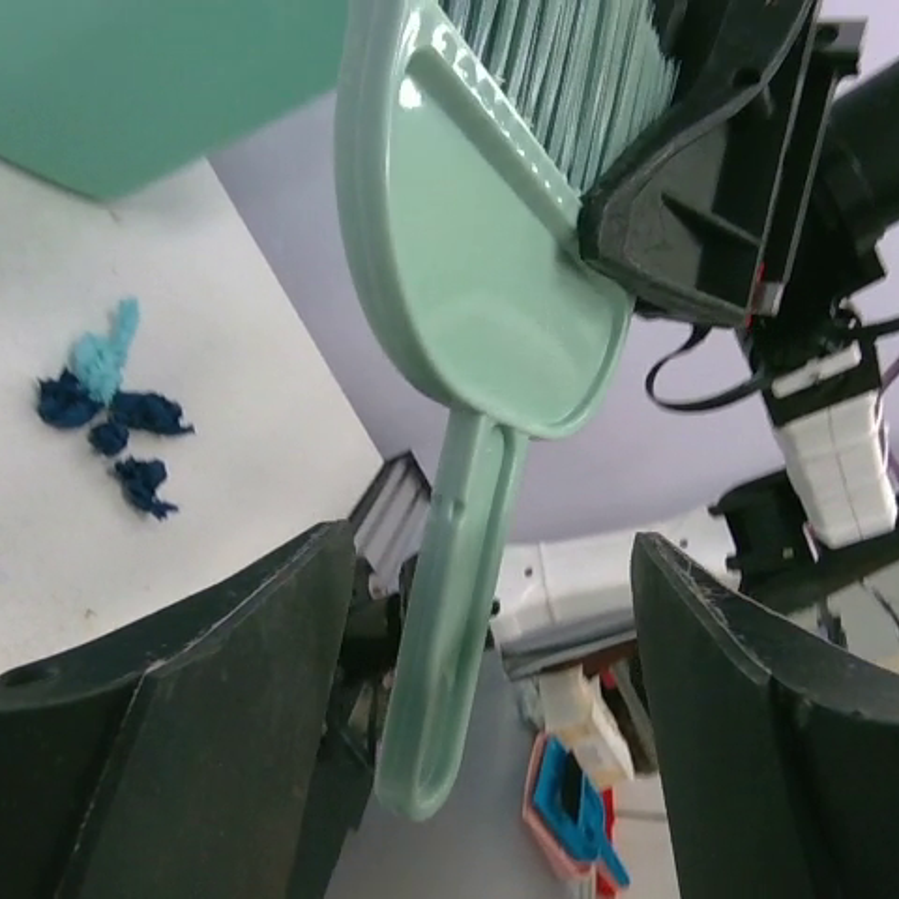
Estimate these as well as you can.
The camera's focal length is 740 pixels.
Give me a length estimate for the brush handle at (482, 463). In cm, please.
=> approx. 7.6 cm
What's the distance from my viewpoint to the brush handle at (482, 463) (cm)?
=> approx. 14.1 cm
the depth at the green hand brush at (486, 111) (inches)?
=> approx. 4.8 in
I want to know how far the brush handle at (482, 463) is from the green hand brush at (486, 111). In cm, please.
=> approx. 6.2 cm
